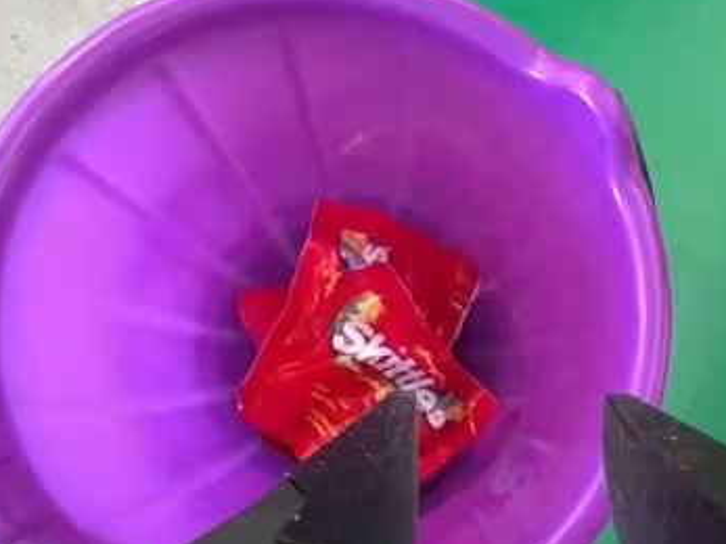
If the robot must leave behind whichever item appears nearer the top of the photo, which of the red pack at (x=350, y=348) or the purple cup does it take? -> The red pack.
Sweeping left in the camera image, does the gripper travel toward or away from the red pack? -> Toward.
